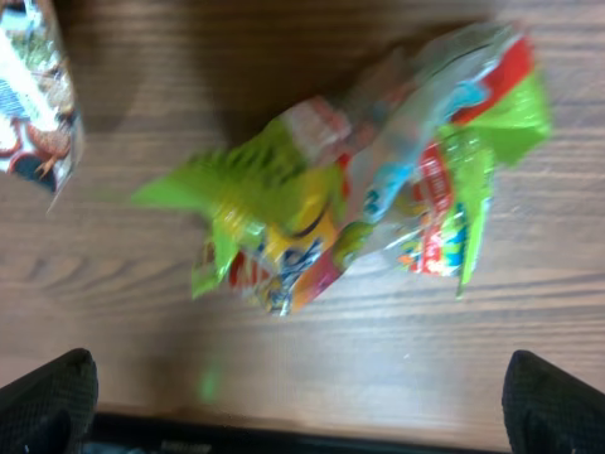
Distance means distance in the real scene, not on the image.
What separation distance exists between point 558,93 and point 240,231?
132 mm

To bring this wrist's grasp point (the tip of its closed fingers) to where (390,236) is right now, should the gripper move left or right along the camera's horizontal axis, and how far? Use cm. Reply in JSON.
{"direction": "right", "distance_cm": 3.6}

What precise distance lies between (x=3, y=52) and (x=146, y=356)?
0.247 m

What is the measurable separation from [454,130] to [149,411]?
363mm

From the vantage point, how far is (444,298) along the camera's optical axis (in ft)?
0.765

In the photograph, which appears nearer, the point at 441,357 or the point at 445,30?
the point at 445,30

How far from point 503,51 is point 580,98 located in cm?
7.5

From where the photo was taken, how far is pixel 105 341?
0.308m

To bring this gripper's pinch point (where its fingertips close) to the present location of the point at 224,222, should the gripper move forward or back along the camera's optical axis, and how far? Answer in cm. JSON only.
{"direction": "forward", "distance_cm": 2.4}

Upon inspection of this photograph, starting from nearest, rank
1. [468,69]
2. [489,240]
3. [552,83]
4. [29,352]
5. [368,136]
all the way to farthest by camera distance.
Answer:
[468,69] → [368,136] → [552,83] → [489,240] → [29,352]

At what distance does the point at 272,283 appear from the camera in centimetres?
12.7

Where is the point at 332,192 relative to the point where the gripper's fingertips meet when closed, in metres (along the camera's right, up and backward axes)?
(0.011, 0.044, -0.025)

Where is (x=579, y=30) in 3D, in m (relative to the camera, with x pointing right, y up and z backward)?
(0.096, 0.068, -0.142)

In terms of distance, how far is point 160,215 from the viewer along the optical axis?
22.0cm

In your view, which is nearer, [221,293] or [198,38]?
[198,38]

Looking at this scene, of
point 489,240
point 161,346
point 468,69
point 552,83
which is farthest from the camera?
point 161,346

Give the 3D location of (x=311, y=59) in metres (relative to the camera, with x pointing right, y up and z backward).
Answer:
(0.004, 0.065, -0.160)

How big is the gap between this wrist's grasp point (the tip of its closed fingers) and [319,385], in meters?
0.230

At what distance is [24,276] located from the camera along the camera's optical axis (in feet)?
0.890

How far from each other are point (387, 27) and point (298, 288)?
99mm

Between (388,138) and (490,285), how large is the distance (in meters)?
0.141

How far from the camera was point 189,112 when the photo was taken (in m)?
0.180

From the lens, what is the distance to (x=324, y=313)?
255 millimetres

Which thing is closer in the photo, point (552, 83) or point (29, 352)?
point (552, 83)

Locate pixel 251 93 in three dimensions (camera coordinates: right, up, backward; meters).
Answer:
(-0.022, 0.056, -0.171)

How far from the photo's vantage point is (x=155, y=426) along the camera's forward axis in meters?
0.361

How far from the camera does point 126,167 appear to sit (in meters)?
0.203
